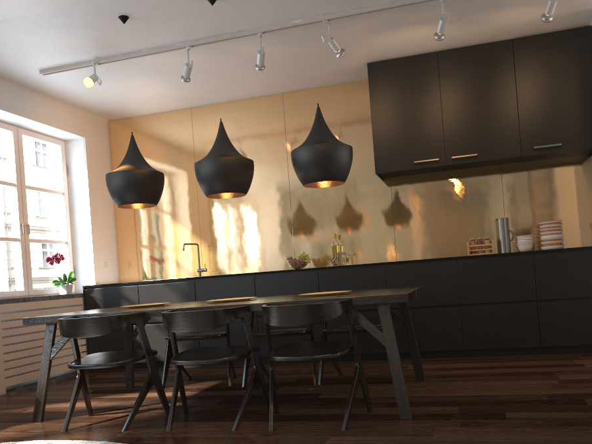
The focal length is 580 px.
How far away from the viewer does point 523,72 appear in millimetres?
5234

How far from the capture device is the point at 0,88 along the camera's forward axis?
17.7 ft

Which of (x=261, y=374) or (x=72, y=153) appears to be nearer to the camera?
(x=261, y=374)

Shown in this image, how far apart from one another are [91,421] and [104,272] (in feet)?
10.2

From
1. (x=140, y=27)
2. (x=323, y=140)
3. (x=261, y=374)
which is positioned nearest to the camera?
(x=261, y=374)

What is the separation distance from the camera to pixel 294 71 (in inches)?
227

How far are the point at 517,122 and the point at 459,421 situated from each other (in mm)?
3181

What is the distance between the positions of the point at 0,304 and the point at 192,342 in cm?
172

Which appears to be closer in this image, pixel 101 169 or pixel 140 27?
pixel 140 27

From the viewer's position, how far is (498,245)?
18.1 feet

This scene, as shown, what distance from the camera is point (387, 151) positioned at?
5524 millimetres

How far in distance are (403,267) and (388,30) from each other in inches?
79.0

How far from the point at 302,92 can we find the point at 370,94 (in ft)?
3.13

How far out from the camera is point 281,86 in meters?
6.15

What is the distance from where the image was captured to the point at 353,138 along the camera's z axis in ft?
20.1

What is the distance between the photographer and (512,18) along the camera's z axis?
4.89 m

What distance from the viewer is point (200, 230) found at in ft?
21.4

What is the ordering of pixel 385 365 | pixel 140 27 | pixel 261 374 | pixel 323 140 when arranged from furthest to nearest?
pixel 385 365, pixel 140 27, pixel 323 140, pixel 261 374

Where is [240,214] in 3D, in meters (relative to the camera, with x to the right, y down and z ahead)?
(-0.60, -0.07, 6.41)

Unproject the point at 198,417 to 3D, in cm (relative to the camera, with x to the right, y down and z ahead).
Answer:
(-60, 119, 349)

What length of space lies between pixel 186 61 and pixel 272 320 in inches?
121

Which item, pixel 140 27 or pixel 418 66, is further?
pixel 418 66

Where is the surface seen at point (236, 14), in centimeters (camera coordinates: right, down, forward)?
(-44, -153, 448)
